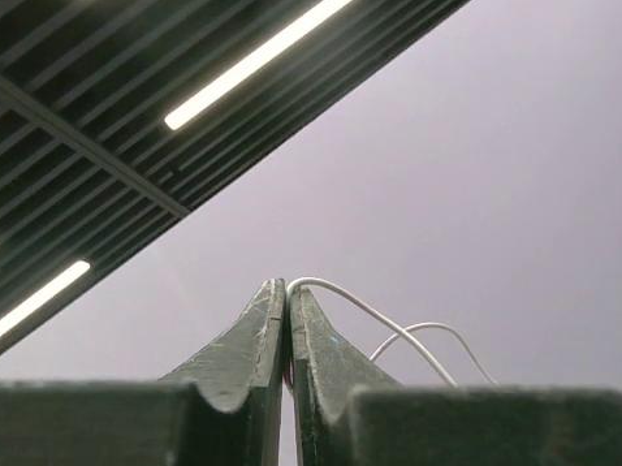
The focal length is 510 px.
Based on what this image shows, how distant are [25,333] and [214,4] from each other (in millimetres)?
2170

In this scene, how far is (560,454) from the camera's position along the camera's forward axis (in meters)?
0.032

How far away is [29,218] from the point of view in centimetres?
218.3

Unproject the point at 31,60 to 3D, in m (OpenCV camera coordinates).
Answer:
(-0.944, -0.583, 1.677)

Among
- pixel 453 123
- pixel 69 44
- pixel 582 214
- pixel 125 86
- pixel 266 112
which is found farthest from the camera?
pixel 266 112

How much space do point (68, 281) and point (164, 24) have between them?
1623mm

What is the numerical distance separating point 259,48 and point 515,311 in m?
1.980

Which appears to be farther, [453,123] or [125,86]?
[125,86]

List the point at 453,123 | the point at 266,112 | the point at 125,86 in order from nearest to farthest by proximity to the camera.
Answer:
the point at 453,123 → the point at 125,86 → the point at 266,112

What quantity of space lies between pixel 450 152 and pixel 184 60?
1.723 m

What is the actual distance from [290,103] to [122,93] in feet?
3.593

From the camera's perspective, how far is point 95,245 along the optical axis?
8.879 feet

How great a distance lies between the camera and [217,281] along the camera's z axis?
714 millimetres

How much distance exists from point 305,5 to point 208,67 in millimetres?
524

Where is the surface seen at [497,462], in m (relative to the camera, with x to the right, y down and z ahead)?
(0.011, 0.014, 0.031)

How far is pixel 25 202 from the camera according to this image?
2161 millimetres

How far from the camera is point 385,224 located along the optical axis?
0.695 m

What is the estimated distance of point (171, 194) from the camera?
2778mm

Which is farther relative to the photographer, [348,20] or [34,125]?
[348,20]

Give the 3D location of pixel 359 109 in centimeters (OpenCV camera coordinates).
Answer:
(7.0, -17.7, 73.6)

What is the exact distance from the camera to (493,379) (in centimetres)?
63.5

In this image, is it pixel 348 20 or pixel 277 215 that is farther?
pixel 348 20

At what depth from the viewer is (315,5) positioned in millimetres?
2331
